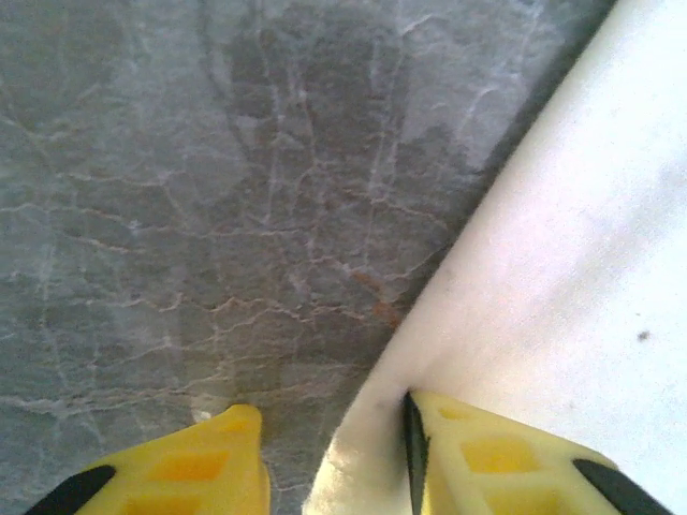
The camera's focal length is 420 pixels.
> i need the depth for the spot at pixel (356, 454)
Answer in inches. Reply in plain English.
Looks like 3.5 in.
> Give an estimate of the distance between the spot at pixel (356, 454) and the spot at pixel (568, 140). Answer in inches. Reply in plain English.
Estimated: 2.9 in.
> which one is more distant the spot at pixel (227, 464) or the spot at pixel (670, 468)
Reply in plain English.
That would be the spot at pixel (670, 468).
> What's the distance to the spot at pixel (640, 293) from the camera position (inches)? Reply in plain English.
I'd say 3.2 in.
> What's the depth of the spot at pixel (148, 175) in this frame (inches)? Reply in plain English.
I'd say 2.8 in.
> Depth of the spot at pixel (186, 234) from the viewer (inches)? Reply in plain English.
2.9 in.
